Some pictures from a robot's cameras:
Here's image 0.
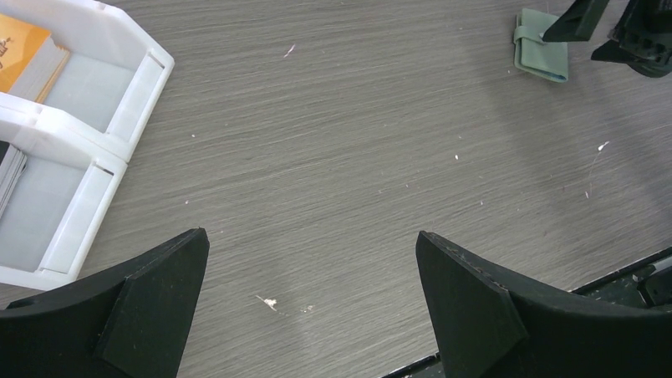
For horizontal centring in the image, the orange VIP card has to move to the right.
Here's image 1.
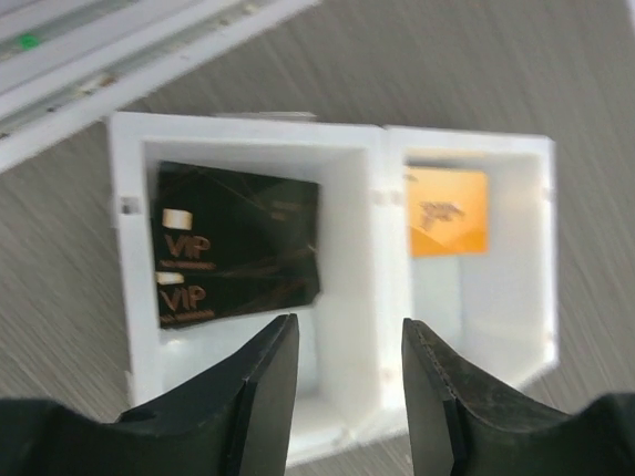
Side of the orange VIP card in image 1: right.
